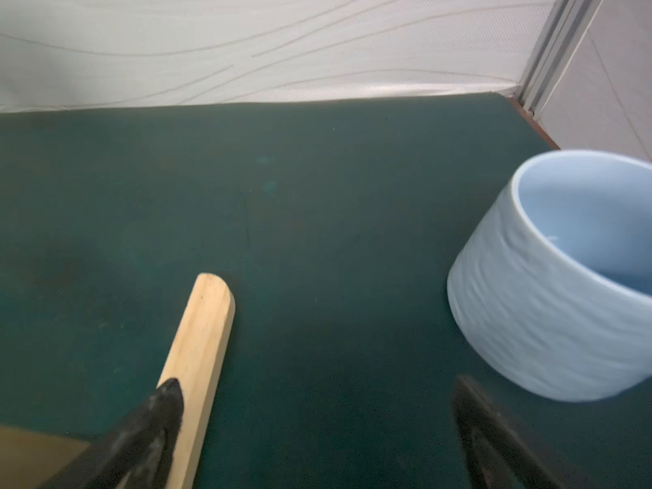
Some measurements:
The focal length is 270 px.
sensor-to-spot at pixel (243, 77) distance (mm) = 390
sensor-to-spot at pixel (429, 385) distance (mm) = 170
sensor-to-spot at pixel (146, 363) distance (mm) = 176
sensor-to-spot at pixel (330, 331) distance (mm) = 190
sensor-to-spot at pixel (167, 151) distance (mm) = 325
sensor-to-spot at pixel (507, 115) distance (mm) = 373
